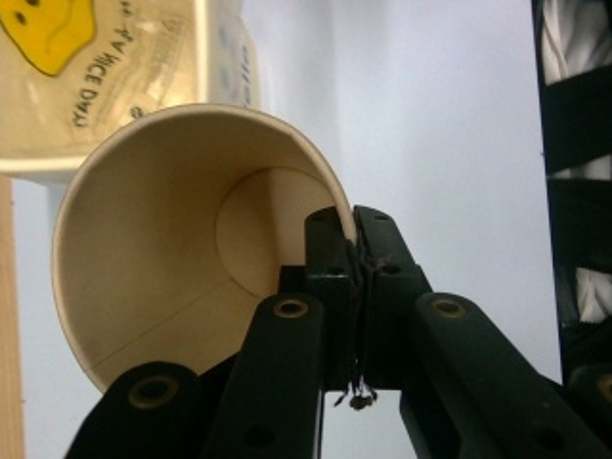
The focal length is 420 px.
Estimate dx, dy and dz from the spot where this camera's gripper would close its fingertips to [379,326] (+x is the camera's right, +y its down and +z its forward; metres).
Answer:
(0.005, 0.011, -0.032)

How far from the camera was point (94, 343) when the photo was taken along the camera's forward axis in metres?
0.101

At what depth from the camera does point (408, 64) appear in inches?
14.17

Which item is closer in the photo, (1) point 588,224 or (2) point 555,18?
(1) point 588,224

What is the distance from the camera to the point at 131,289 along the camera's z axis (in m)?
0.123

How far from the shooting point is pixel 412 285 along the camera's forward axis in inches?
3.13

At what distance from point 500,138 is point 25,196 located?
1.497ft

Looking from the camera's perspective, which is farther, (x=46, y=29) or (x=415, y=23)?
(x=415, y=23)

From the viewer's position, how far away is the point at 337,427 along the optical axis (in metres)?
0.365

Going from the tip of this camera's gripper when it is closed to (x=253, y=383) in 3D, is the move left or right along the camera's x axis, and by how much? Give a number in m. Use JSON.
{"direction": "left", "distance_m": 0.017}

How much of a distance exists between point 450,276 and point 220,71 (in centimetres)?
24.2

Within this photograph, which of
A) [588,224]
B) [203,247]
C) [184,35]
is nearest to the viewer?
[203,247]

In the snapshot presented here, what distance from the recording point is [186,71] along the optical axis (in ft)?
1.195

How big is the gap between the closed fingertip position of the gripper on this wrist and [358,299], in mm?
32

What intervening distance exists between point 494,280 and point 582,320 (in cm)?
10.0

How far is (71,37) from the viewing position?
1.046 ft

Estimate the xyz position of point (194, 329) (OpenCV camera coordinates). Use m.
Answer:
(-0.038, 0.034, 0.141)

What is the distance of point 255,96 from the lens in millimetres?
356

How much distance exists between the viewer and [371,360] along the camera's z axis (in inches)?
3.25

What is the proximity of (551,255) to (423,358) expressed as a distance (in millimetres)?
326

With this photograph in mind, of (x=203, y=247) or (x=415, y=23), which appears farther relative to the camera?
(x=415, y=23)

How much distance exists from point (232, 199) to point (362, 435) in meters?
0.283

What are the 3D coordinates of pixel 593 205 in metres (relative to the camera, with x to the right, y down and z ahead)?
(0.230, -0.019, 0.329)

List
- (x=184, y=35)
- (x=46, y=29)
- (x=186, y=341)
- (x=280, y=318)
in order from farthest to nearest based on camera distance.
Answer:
(x=184, y=35), (x=46, y=29), (x=186, y=341), (x=280, y=318)

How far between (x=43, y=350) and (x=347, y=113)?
0.379 m

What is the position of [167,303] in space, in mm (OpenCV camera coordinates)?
(-47, 25, 140)

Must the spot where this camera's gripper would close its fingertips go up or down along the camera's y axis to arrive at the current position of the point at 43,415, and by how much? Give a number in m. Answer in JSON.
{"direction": "down", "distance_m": 0.180}
